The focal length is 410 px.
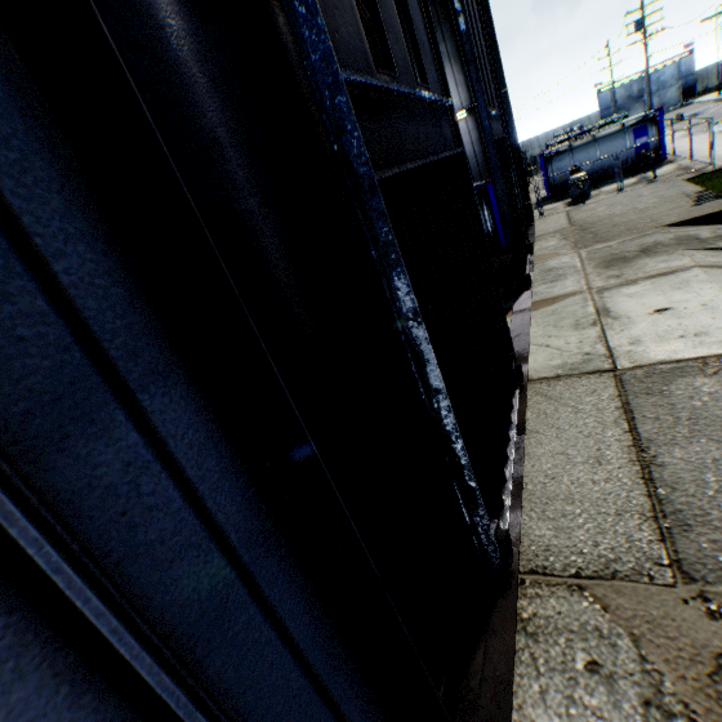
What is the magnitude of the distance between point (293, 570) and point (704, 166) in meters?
27.0

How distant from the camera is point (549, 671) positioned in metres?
3.62

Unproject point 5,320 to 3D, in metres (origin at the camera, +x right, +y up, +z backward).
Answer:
(-0.99, 0.11, -1.15)

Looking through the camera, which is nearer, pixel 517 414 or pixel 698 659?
pixel 698 659

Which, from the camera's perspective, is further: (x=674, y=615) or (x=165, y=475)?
(x=674, y=615)

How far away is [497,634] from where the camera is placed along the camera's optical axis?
13.2 feet

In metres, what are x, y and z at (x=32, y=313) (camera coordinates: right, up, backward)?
(-0.97, 0.13, -1.21)

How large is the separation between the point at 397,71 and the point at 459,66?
17.7m

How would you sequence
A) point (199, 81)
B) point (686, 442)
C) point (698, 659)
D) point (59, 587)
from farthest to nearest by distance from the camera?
point (686, 442) > point (698, 659) > point (199, 81) > point (59, 587)

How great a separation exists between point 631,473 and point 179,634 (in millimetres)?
5673

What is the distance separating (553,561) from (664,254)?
1058 centimetres

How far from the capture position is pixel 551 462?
5.97m

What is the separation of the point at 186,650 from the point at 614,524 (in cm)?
493

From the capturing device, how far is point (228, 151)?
2.87 meters

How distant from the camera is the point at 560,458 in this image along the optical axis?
5979 millimetres

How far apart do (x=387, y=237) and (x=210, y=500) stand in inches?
94.7

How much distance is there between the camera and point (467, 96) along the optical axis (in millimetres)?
19333

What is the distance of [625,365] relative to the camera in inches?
294

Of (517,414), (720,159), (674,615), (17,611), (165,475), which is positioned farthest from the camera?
(720,159)

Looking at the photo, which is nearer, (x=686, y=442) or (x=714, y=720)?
(x=714, y=720)

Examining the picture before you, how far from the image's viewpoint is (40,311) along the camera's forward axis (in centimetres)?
123

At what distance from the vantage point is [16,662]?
1015 mm

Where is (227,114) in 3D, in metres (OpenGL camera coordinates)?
(-0.93, 1.70, -2.93)
